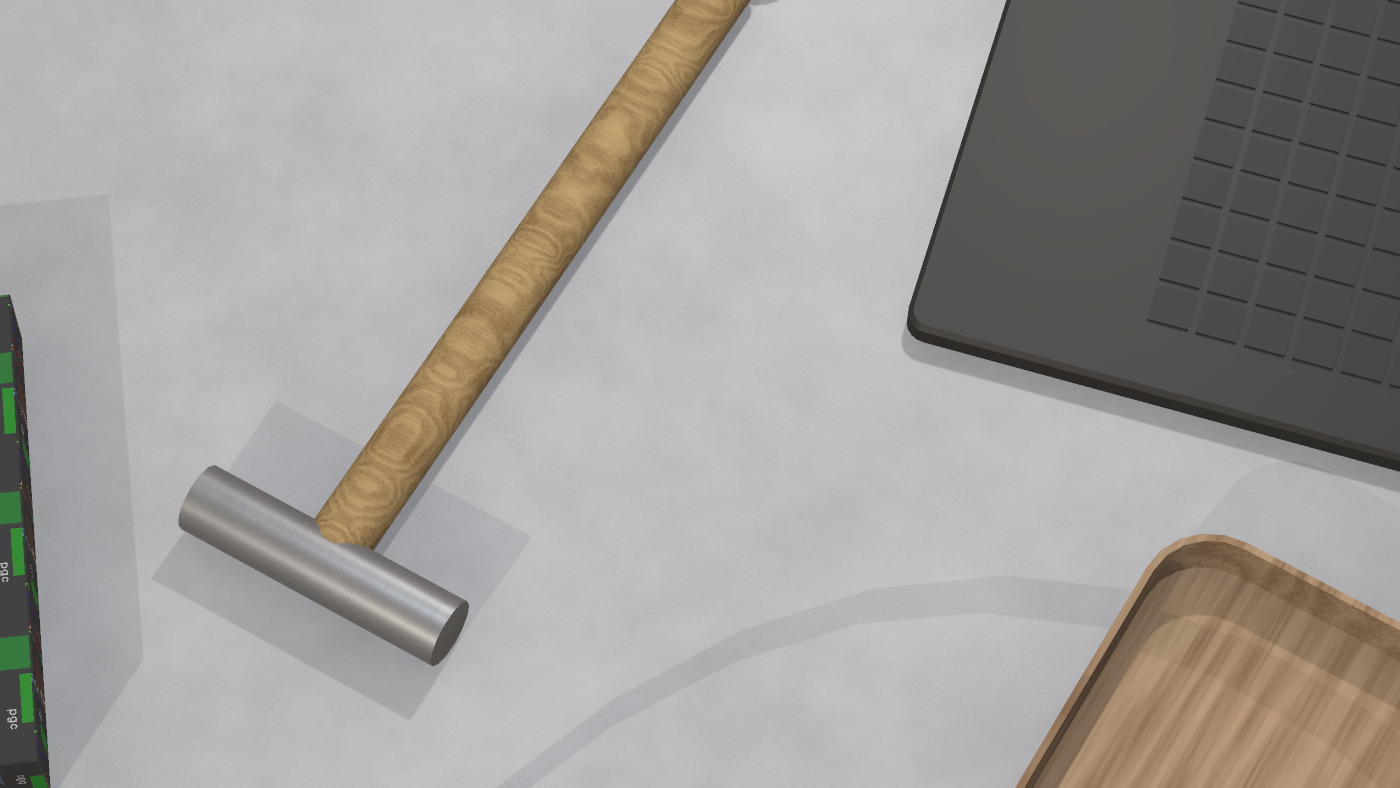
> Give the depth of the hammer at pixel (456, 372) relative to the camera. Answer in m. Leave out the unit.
1.52
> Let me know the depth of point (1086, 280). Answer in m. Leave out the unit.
1.56
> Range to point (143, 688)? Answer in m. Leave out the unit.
1.48
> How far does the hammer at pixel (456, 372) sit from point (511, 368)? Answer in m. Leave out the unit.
0.04
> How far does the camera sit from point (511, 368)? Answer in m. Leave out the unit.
1.55
